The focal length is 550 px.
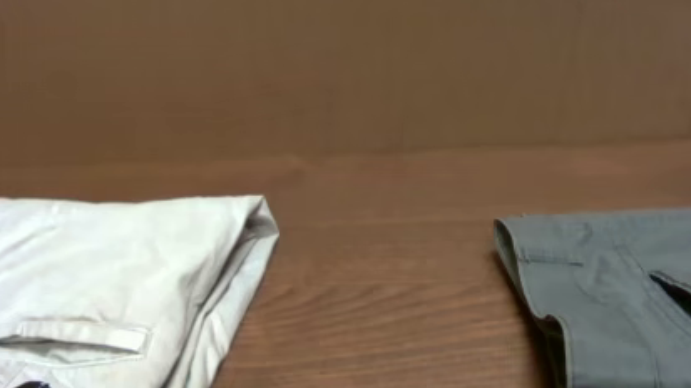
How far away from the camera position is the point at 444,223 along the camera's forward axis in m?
0.477

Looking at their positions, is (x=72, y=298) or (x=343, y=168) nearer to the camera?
(x=72, y=298)

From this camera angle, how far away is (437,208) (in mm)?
502

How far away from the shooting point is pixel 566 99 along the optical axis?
0.593 m

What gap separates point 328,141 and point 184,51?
181mm

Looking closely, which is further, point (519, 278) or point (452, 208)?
point (452, 208)

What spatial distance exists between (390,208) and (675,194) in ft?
0.849

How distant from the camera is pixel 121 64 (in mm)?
575

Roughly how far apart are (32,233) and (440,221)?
0.330 m

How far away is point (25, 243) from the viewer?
0.390 m

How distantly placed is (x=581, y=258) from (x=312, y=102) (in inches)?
12.83

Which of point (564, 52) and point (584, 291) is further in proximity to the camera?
point (564, 52)

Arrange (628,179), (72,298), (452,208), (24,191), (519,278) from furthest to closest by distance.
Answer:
(24,191), (628,179), (452,208), (519,278), (72,298)

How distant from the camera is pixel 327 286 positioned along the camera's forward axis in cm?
40.1

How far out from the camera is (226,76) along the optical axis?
22.87 inches

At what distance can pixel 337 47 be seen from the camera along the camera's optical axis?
56.5 cm

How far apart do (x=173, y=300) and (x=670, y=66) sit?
1.779ft

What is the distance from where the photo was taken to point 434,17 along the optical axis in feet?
1.809

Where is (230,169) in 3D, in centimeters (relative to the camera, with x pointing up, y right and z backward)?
(2.6, -12.8, -59.9)

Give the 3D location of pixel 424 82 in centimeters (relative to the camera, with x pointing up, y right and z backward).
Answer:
(11.6, 8.2, -58.4)

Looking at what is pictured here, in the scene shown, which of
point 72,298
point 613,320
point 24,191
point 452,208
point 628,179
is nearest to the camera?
point 613,320

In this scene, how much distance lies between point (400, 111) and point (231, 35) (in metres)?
0.194

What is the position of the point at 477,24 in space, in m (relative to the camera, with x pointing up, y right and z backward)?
(0.168, 0.130, -0.554)
